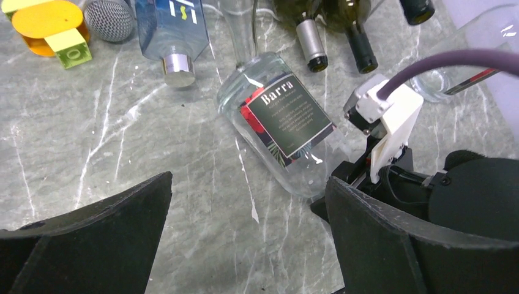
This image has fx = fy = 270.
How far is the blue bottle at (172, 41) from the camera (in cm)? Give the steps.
Actual size ≈ 7.4 cm
Opposite edges: (140, 45), (208, 38)
Apparent size = √((208 − 140)² + (45 − 38)²) = 68 px
Depth = focal length × actual size / apparent size = 270 × 7.4 / 68 = 29.4 cm
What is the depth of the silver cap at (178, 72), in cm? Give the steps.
Actual size ≈ 3.5 cm
Opposite edges: (177, 54), (180, 87)
Apparent size = √((180 − 177)² + (87 − 54)²) = 33 px
Depth = focal length × actual size / apparent size = 270 × 3.5 / 33 = 28.6 cm
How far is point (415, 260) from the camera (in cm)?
6.8
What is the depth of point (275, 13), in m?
0.402
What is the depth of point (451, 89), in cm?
44.9
